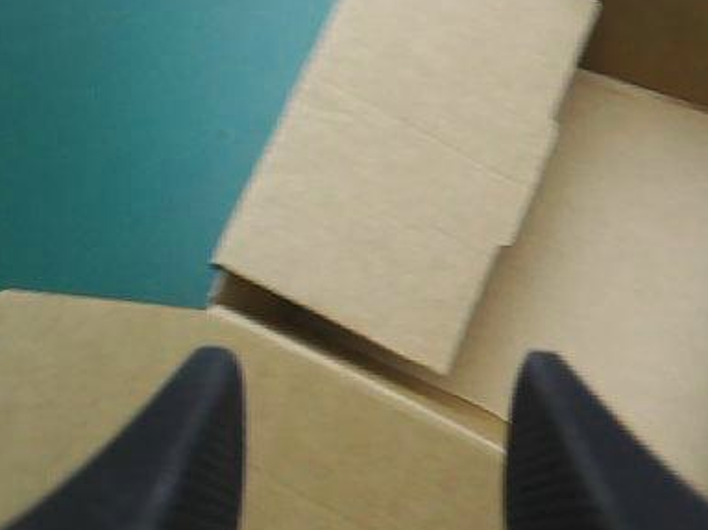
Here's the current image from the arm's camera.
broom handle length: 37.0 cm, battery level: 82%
Q: Quick one: depth of the tray floor at (646, 255)? Use a full sentence.
A: In this image, the depth of the tray floor at (646, 255) is roughly 43.7 centimetres.
Q: Estimate depth: the surface at (573, 427). Use a full sentence.
A: The range from the camera to the surface at (573, 427) is 9.9 centimetres.
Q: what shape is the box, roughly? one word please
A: rectangular
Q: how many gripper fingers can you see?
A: there are two gripper fingers in view.
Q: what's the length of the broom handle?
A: the broom handle is 37.0 cm long.
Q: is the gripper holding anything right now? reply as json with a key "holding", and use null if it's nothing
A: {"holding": null}
Q: How long would a straight line from the tray floor at (646, 255) to the surface at (607, 525) be? Use a full sentence.
A: As the crow flies, the tray floor at (646, 255) to the surface at (607, 525) is 37.5 centimetres.
